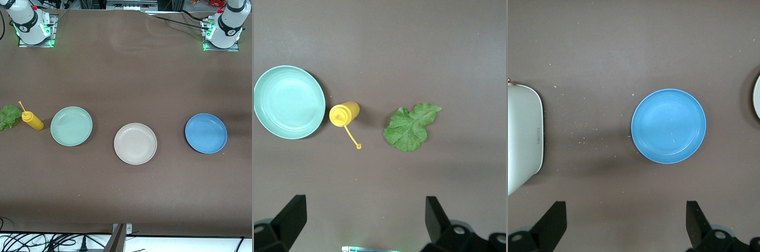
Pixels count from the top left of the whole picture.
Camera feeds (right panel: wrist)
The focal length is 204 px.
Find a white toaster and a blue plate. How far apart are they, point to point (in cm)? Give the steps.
White toaster: at (517, 131), depth ≈ 38.6 cm
Blue plate: at (669, 126), depth ≈ 54.8 cm
Gap in the image plane ≈ 31.3 cm
Depth gap = 54.8 - 38.6 = 16.2 cm
Distance = √(gap in the image plane² + depth gap²) = √(31.3² + 16.2²) = 35.2 cm
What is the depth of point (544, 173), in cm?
54.4
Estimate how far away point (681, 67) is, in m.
0.529
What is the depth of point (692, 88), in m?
0.541
